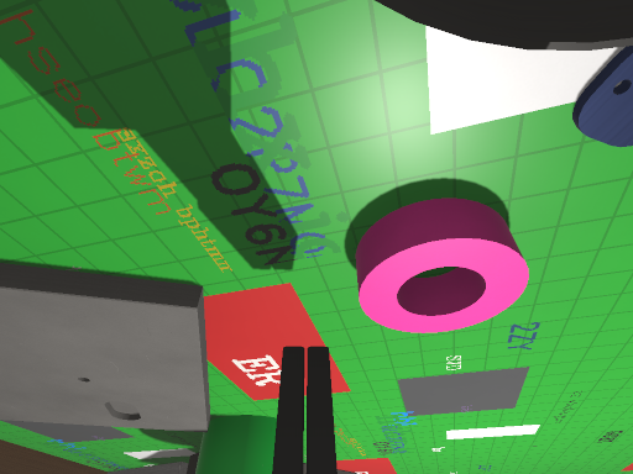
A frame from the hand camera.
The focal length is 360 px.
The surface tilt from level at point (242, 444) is 90 deg.
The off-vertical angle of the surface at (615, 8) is 21 deg.
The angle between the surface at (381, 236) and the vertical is 0 deg.
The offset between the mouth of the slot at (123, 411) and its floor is 0.4 centimetres.
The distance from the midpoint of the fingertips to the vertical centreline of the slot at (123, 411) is 19.6 centimetres.
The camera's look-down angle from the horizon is 43 deg.
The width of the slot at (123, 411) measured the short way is 2.1 centimetres.
